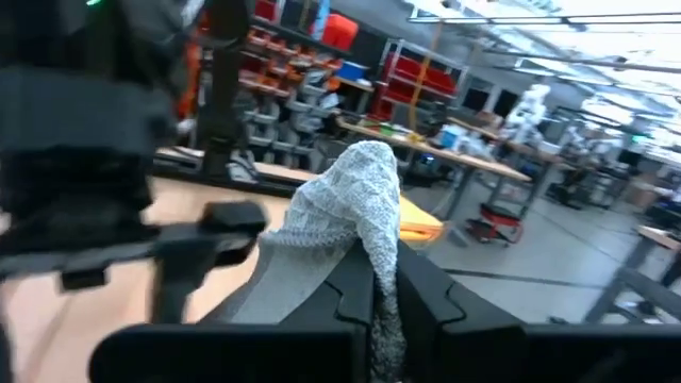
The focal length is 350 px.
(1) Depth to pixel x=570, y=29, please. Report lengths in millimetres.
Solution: around 4485mm
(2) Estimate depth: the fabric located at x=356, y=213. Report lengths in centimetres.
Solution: around 9.9cm
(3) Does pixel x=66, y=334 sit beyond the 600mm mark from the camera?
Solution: no
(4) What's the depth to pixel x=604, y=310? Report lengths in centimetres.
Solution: around 228.7cm
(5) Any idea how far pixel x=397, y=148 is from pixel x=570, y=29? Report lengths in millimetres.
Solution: around 3710mm
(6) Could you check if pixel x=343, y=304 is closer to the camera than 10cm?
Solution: yes
